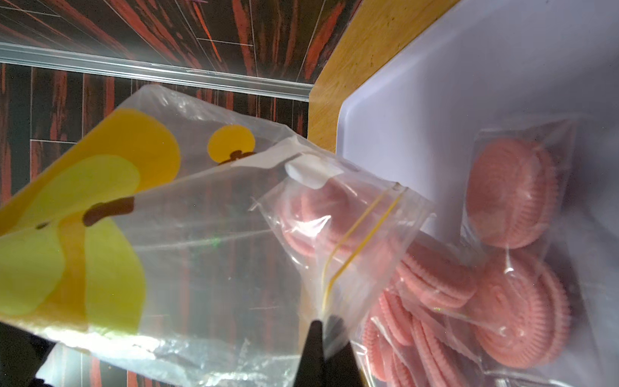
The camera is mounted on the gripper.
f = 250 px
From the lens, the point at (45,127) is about 71 centimetres away.
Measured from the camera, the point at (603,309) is 8 centimetres away.
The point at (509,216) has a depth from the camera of 10 centimetres.
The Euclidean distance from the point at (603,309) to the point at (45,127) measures 104 centimetres.
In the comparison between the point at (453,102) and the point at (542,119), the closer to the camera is the point at (542,119).
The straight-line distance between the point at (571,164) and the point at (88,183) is 21 centimetres.
